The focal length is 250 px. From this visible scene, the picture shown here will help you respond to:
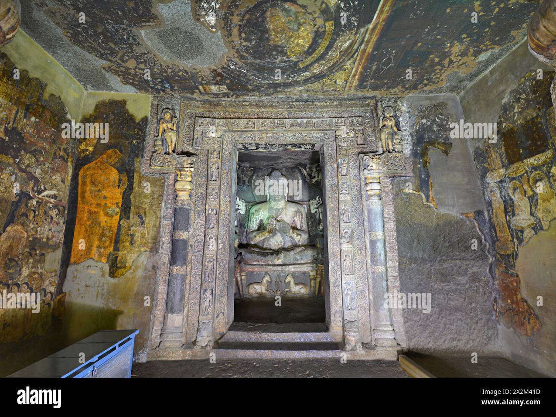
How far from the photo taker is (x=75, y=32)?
124 inches

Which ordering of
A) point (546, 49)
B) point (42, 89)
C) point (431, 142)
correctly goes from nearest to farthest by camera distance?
point (546, 49) < point (42, 89) < point (431, 142)

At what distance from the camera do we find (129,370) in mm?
2924

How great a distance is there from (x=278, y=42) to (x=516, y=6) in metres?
2.65

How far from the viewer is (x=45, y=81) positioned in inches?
137

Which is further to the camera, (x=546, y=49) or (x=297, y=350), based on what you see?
(x=297, y=350)

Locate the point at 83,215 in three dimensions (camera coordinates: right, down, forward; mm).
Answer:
(-2972, 111, 3885)

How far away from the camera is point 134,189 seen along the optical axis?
4.05m

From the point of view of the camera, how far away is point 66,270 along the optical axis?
372 cm

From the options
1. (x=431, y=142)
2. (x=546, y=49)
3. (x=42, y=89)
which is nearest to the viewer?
(x=546, y=49)

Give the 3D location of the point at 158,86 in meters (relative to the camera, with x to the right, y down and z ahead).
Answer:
(-1.93, -1.97, 4.10)

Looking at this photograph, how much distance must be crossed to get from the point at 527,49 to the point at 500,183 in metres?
1.70

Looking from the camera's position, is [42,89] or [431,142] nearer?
[42,89]

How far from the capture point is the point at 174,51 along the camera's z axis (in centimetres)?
339

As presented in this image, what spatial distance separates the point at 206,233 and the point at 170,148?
1.53 meters

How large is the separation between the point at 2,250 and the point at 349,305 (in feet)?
14.5

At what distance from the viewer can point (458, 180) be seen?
4004 mm

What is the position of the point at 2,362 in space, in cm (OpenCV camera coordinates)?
(-309, 173, 285)

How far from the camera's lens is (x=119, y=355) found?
2.70 meters

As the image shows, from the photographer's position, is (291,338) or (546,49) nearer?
(546,49)

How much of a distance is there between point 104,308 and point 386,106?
545 centimetres

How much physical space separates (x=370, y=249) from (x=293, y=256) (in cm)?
217

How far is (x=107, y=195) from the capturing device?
157 inches
